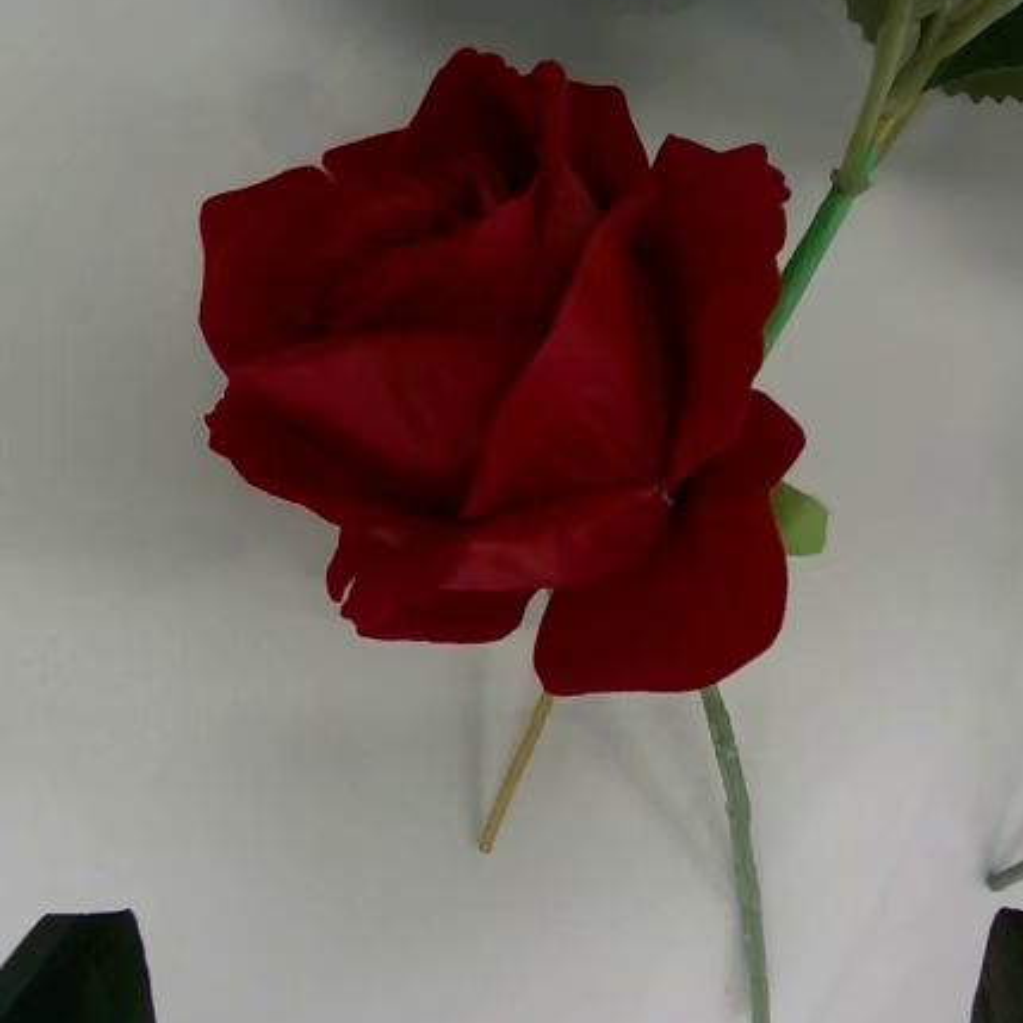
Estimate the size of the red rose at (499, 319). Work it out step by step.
Physical size ≈ 8.3 cm
Endpoints: (493, 57), (508, 632)
Size in the image = sqrt((508 - 493)^2 + (632 - 57)^2) = 575 px
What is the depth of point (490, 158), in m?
0.13
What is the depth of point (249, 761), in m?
0.20
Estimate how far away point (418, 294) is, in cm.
10.5
